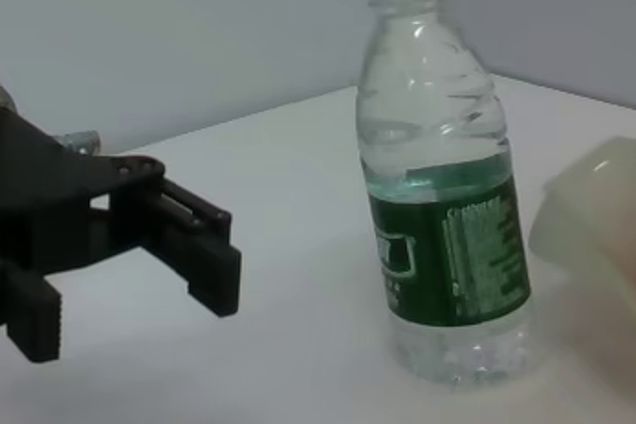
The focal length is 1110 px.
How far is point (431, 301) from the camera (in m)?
0.445
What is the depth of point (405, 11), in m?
0.431
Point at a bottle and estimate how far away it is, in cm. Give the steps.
Position in the image: (429, 123)
Edges: (366, 178), (511, 153)
Size in the image = sqrt((511 - 366)^2 + (178 - 153)^2) = 147 px
True size ≈ 5.7 cm
Depth = focal length * true size / size in the image = 1110 * 5.7 / 147 = 43.0 cm
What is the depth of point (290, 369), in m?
0.494
